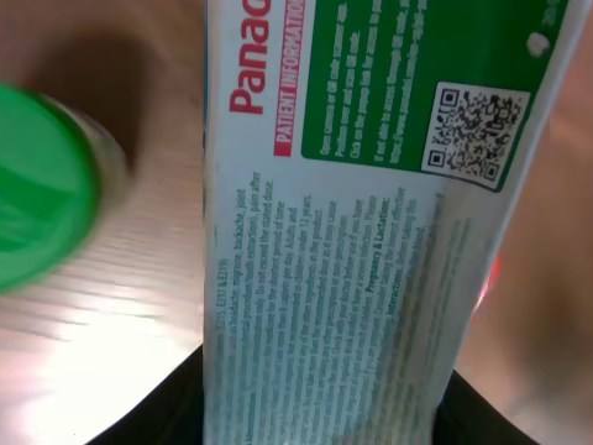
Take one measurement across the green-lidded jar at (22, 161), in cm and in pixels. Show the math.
True size ≈ 6.1 cm
Edges: (22, 89), (22, 287)
Size in pixels = 287 - 89 = 198 px
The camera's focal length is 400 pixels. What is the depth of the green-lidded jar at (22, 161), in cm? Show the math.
Distance from the camera = focal length × true size / size in pixels = 400 × 6.1 / 198 = 12.3 cm
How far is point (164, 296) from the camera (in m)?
0.218
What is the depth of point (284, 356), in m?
0.074
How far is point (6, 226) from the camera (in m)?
0.121
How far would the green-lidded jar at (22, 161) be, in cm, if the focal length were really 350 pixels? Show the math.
Distance from the camera = focal length × true size / size in pixels = 350 × 6.1 / 198 = 10.8 cm
